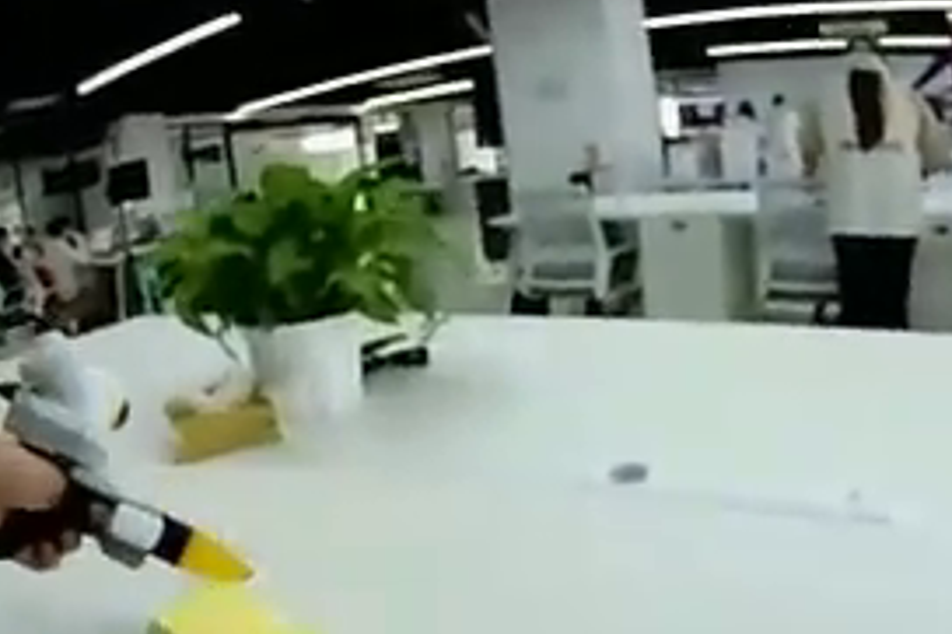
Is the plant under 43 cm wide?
Yes.
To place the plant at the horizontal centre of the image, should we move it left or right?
Right.
